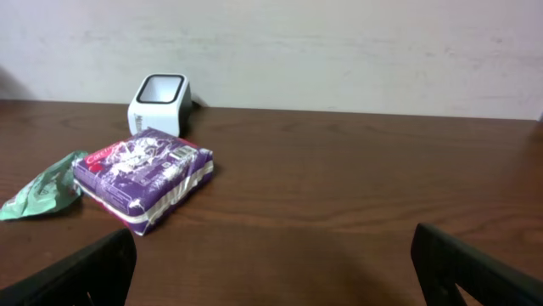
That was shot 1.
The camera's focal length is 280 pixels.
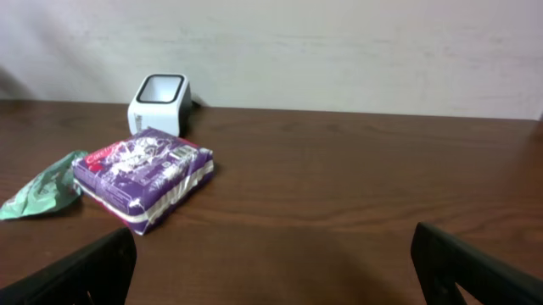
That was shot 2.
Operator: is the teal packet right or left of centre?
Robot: Left.
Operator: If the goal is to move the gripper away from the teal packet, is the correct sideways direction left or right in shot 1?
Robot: Right.
